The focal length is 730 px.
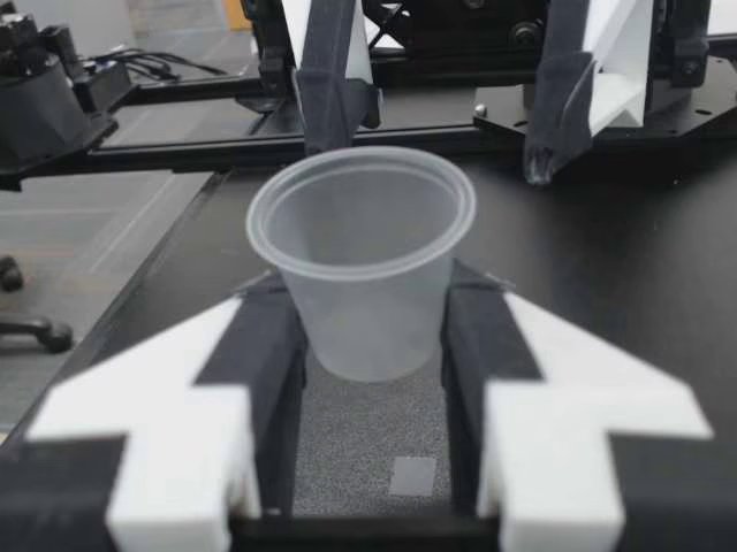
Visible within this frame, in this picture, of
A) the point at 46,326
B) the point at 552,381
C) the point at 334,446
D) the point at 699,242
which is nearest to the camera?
the point at 552,381

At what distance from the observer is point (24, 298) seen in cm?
200.9

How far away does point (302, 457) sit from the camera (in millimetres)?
334

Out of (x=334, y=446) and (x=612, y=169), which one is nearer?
(x=334, y=446)

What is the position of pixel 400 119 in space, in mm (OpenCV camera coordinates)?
(32, -154, 675)

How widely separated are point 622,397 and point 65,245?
2.39 m

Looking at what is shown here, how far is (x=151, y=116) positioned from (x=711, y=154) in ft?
1.85

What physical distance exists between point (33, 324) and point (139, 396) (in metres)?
1.85

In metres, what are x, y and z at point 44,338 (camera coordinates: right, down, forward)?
(-0.769, 0.125, 1.757)

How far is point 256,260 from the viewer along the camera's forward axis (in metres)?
0.50

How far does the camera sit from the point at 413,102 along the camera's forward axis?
70.8 centimetres

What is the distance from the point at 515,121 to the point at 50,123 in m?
0.41

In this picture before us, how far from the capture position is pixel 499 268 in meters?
0.44

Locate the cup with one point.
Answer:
(362, 255)

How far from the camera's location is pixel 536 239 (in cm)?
46.7

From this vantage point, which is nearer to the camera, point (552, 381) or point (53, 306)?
point (552, 381)

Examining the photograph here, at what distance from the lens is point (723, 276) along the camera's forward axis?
405mm

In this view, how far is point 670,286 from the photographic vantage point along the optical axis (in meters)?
0.40
